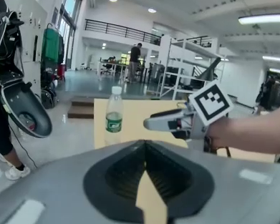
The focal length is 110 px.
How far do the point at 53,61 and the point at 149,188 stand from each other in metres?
2.888

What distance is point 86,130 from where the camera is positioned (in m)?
1.560

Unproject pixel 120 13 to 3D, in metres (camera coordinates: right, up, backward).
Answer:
(-0.985, 4.603, -3.769)

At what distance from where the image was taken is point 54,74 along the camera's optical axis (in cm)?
215.4

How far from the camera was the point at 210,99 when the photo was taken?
0.188 metres

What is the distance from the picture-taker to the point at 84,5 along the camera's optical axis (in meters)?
3.258

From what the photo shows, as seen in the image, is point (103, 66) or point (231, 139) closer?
point (231, 139)

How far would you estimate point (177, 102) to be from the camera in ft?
3.571

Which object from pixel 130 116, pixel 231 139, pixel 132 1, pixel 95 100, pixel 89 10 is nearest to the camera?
pixel 231 139

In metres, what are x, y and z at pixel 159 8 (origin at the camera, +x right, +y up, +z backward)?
(0.463, 2.356, -1.757)

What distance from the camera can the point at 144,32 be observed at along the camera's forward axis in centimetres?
430.4

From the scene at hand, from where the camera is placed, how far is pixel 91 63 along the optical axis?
15.538 feet

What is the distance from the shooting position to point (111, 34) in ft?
13.592

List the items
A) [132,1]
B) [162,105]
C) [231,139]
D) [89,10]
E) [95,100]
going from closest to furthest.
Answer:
[231,139] < [95,100] < [162,105] < [132,1] < [89,10]

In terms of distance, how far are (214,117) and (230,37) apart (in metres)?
4.390

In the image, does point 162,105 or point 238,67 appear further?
point 238,67

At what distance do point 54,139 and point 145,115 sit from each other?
127.7 cm

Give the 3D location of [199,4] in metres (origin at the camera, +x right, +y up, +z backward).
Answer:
(1.362, 2.315, -1.443)

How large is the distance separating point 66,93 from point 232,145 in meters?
2.731

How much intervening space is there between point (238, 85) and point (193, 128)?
6.292 metres

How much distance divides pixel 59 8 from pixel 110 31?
2.739m

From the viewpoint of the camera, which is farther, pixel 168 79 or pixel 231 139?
pixel 168 79

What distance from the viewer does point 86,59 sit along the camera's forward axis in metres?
4.629
